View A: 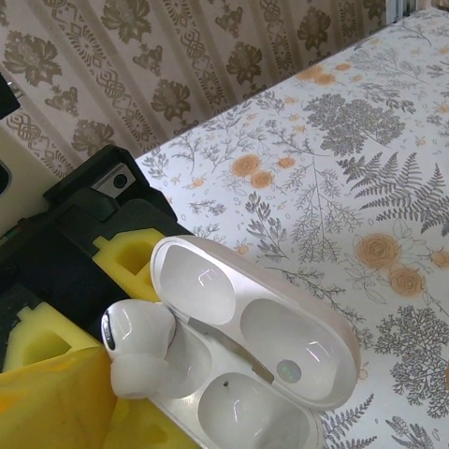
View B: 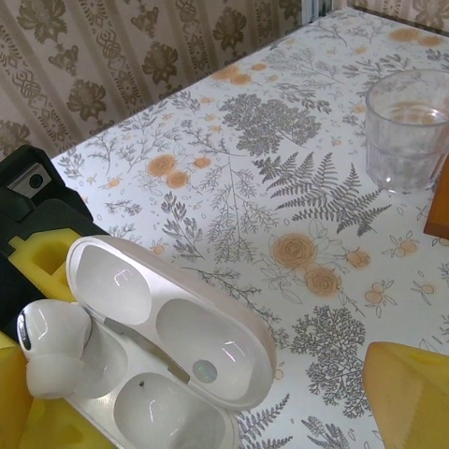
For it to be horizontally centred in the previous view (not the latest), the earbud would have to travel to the right.
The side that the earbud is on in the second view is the left.
